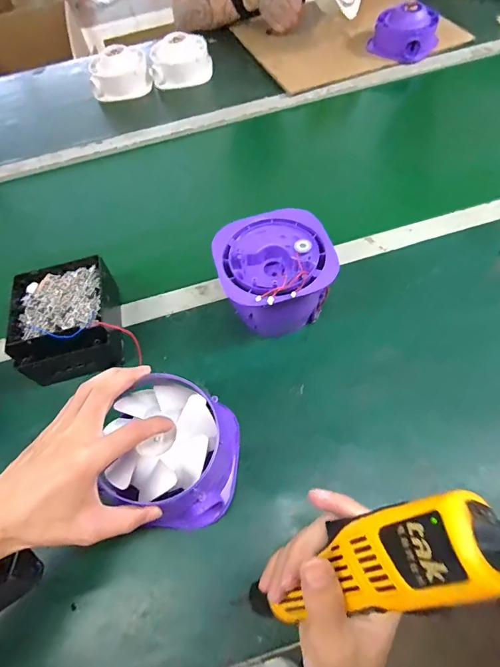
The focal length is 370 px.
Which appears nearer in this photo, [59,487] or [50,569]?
[59,487]

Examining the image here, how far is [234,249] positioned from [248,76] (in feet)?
2.249

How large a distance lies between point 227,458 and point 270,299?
0.179m

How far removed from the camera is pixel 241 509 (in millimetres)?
407

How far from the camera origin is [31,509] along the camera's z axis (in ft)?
0.859

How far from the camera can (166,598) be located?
367mm

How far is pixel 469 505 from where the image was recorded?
0.162 metres

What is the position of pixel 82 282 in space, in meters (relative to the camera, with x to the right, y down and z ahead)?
(-0.224, -0.068, 0.496)

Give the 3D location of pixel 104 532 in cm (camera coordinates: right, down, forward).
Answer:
(-11.2, 15.3, 28.6)

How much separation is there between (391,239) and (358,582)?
18.84 inches

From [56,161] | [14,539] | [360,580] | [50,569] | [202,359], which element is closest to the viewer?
[360,580]

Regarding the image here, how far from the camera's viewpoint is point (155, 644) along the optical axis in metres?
0.345

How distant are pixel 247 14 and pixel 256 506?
108.8cm

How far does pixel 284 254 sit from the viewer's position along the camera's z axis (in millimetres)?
467

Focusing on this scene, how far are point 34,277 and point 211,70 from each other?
676 mm

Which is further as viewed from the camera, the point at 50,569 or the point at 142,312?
the point at 142,312

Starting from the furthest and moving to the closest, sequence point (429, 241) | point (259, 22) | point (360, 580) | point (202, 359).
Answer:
point (259, 22) > point (429, 241) > point (202, 359) > point (360, 580)

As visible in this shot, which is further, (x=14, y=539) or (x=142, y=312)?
(x=142, y=312)

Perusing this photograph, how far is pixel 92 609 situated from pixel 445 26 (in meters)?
1.251

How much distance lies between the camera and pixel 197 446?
35.9 cm

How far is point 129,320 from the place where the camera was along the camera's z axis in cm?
53.3

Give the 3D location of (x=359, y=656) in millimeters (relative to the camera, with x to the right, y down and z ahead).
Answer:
(61, 179, 206)

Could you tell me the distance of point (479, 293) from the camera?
19.97 inches
